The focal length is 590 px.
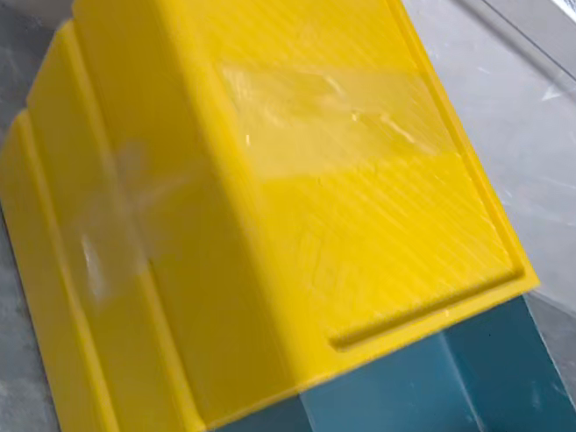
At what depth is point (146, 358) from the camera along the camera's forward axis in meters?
0.259

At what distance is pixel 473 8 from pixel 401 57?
0.188m

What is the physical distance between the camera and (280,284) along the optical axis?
0.674 feet

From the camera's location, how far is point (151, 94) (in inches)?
9.52

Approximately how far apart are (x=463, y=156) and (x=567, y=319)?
60.2 centimetres

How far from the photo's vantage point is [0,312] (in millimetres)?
356

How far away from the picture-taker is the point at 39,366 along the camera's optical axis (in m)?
0.357

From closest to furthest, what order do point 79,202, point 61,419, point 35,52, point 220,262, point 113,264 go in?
point 220,262 → point 113,264 → point 79,202 → point 61,419 → point 35,52

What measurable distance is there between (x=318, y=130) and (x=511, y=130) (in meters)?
0.395

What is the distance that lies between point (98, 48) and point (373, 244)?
0.149 metres

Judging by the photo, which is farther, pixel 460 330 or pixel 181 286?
pixel 460 330

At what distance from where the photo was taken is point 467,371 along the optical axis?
1.164ft

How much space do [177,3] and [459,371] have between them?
0.836ft

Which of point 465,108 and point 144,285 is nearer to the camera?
point 144,285

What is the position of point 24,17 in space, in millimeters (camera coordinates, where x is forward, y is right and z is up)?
(470, -213, 148)

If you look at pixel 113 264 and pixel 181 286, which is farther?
pixel 113 264

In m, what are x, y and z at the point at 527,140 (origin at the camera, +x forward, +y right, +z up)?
(0.605, 0.238, 0.070)

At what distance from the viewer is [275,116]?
24.4 cm

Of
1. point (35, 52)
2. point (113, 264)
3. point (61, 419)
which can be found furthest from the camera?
point (35, 52)

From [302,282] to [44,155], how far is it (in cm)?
18.7

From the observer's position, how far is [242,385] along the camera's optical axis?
0.215m

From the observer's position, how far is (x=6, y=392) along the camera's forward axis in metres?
0.339

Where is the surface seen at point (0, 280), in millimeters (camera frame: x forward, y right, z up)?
(365, -183, -39)
